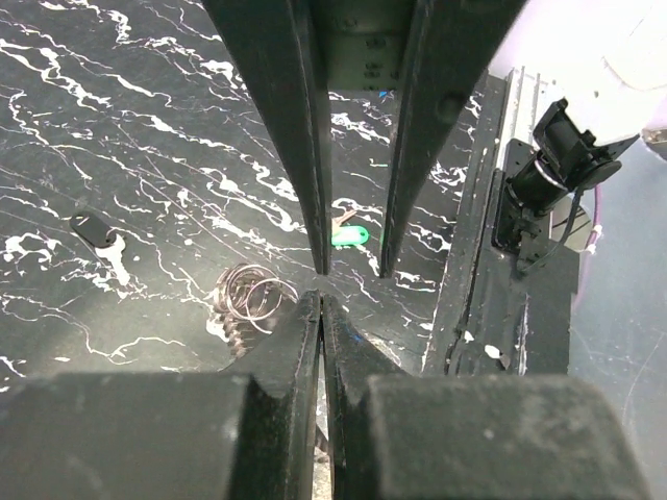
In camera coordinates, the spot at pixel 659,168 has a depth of 25 in.
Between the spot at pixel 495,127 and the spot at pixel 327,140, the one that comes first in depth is the spot at pixel 327,140.
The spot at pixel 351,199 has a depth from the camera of 18 in.
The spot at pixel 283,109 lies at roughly 5 in from the camera.
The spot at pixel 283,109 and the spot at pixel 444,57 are 2 in apart.
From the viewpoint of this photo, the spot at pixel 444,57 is 4 in away.
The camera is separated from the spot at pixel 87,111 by 17 in.
